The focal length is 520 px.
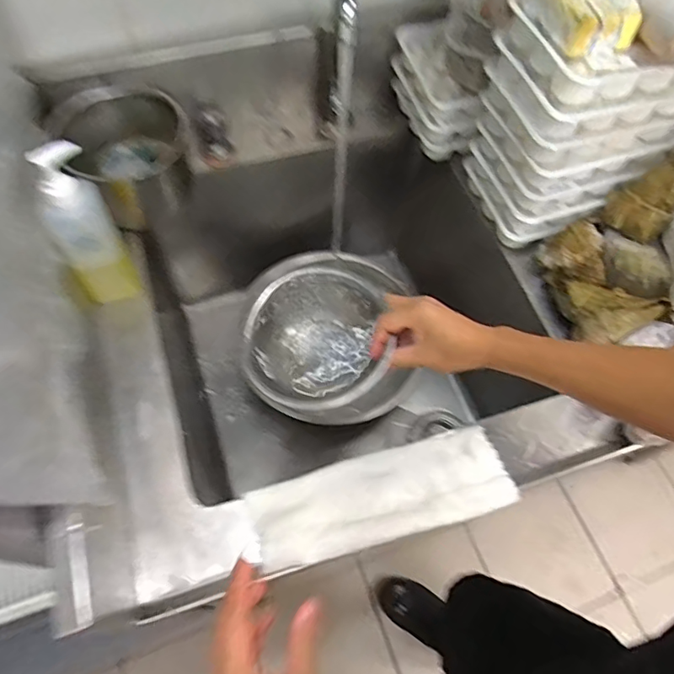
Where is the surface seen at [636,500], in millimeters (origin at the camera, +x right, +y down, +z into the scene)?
(815, 446, 1424)

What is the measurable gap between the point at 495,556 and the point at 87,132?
4.361ft

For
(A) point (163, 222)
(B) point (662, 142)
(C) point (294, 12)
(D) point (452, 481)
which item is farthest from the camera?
(A) point (163, 222)

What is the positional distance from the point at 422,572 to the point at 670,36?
1.223 m

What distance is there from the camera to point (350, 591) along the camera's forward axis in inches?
51.49

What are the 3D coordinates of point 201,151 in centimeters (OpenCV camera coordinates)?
(-21.6, -29.6, 83.4)

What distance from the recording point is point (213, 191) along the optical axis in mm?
1020

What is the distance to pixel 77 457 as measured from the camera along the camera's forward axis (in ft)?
1.565

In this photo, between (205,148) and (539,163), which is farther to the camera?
(205,148)

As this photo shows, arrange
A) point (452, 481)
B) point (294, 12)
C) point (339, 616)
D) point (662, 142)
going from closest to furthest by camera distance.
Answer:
point (452, 481)
point (662, 142)
point (294, 12)
point (339, 616)

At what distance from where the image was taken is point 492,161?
0.750 meters

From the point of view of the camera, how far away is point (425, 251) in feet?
3.808

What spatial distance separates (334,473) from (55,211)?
424 millimetres

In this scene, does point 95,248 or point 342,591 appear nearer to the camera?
point 95,248

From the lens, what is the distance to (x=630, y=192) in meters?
0.679

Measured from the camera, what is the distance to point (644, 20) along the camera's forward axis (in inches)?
22.10

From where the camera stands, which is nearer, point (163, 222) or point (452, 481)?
point (452, 481)

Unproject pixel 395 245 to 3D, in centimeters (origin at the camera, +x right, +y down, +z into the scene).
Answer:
(13.1, -20.5, 117.2)

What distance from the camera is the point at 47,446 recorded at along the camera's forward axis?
44.2 centimetres

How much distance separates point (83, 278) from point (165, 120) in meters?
0.278

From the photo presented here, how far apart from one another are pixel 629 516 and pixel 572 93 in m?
1.239

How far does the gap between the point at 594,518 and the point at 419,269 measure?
84.2cm

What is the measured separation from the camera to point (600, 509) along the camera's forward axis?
1410 millimetres
